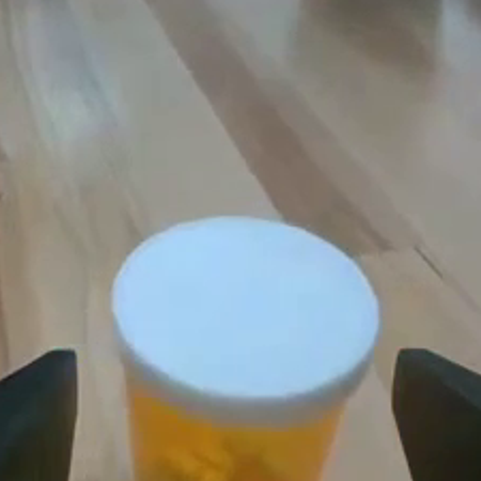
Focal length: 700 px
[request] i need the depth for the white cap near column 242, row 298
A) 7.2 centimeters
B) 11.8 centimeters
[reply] B
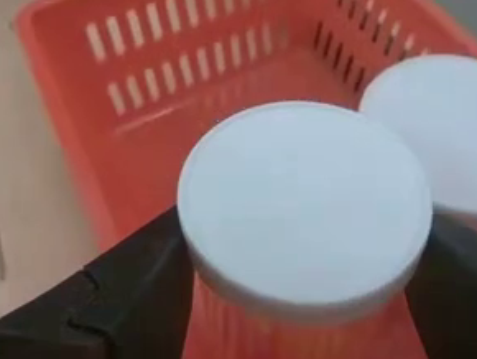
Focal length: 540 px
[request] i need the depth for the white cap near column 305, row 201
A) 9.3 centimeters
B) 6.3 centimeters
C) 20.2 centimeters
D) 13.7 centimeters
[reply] A
